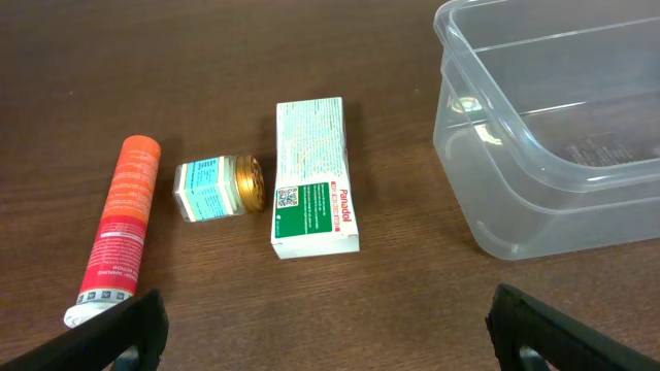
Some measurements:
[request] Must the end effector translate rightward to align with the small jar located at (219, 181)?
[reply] No
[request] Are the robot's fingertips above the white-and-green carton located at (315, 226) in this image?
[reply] No
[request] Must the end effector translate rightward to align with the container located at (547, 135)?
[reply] Yes
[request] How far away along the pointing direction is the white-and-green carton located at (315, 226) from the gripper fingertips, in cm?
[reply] Roughly 9.7 centimeters
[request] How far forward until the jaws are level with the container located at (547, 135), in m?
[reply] Roughly 0.174 meters
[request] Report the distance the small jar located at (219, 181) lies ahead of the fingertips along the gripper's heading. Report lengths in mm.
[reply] Roughly 121 millimeters
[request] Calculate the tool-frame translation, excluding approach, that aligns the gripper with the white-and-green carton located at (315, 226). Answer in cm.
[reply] Left by 0.9 centimeters, down by 3.6 centimeters
